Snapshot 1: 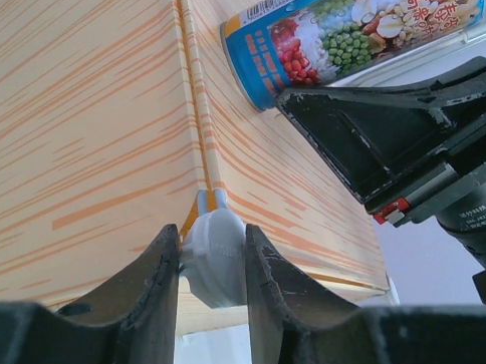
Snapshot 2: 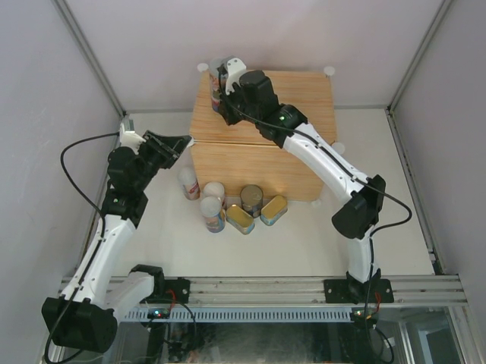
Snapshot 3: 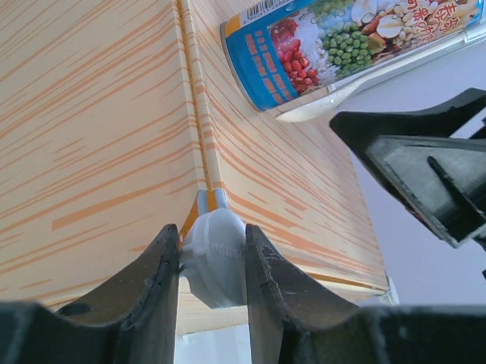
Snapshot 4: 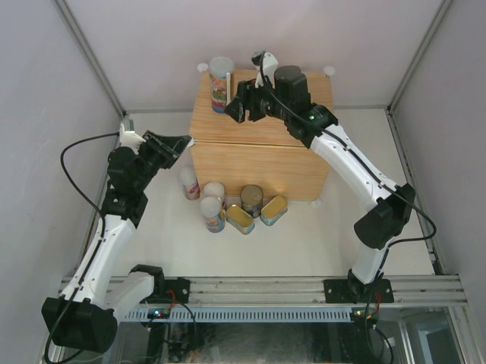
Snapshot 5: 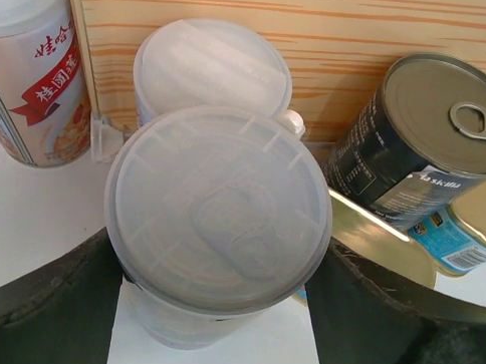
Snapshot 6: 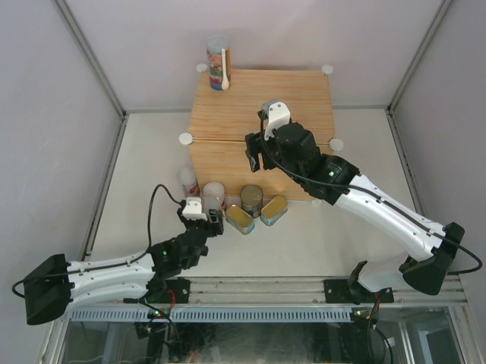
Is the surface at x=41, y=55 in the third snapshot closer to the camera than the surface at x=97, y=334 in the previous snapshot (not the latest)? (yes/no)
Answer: No
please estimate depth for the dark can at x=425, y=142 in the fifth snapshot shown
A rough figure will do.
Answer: 19 cm
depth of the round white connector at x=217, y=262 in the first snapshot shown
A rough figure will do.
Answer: 13 cm
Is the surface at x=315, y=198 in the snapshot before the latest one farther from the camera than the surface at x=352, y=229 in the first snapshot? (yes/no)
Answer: No
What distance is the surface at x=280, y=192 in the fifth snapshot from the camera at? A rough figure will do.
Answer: 11 cm
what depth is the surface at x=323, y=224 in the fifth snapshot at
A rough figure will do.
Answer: 11 cm
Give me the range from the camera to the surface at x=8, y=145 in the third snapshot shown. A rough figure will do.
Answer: 24 cm
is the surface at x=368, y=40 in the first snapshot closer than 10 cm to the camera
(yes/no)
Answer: No
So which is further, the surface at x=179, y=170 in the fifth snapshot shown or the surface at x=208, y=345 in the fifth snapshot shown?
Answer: The surface at x=208, y=345 in the fifth snapshot shown
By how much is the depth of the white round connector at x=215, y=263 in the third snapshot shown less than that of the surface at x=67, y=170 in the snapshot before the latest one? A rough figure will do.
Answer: 13 cm
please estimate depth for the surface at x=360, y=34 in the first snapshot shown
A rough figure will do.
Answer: 21 cm
